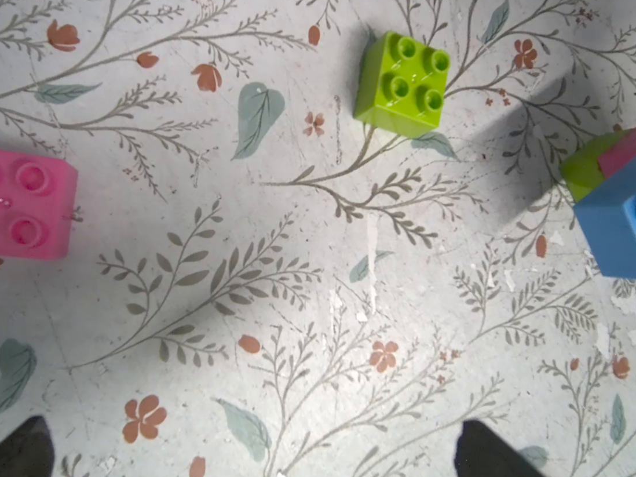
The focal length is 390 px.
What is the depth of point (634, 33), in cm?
22.6
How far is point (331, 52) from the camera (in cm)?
17.7
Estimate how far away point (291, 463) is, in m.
0.164
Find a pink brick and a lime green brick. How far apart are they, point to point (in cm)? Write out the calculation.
Pink brick: at (10, 211), depth: about 12.5 cm
Lime green brick: at (400, 99), depth: about 15.8 cm
Offset across the image: about 14.3 cm
Depth offset = 15.8 - 12.5 = 3.3 cm
Distance = sqrt(offset across the image^2 + depth offset^2) = sqrt(14.3^2 + 3.3^2) = 14.7 cm
